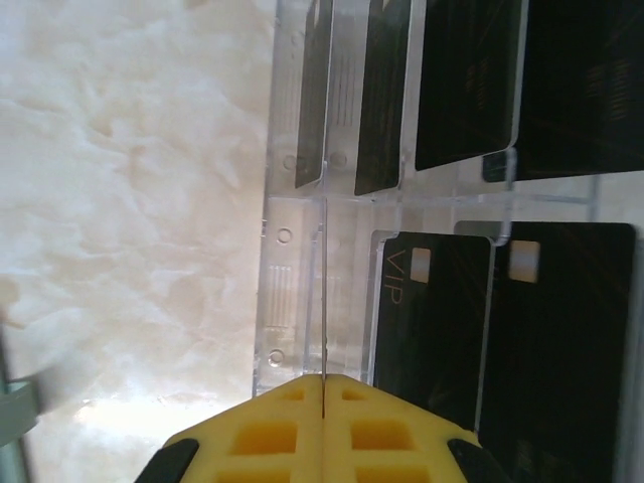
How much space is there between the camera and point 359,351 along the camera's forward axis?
0.661ft

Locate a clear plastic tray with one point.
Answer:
(293,272)

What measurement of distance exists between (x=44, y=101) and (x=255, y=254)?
0.133m

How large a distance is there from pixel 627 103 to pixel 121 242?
208 mm

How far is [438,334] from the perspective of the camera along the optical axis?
0.391 feet

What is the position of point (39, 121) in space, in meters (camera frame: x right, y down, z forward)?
(-0.144, -0.064, 0.200)

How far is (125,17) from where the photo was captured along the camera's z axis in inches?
7.76

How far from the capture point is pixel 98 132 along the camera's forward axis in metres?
0.200

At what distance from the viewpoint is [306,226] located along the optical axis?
0.200m

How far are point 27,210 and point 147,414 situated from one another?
122 millimetres

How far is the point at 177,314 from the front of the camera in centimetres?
20.3

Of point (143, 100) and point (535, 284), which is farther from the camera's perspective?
point (143, 100)

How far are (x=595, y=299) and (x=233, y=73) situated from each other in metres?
0.181

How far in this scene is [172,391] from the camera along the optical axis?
20.5cm

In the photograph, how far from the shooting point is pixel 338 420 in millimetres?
70

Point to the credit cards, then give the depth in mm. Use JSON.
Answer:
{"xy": [564, 333], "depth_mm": 95}

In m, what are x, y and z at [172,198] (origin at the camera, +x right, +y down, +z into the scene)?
(-0.076, -0.024, 0.201)

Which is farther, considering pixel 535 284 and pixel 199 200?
pixel 199 200
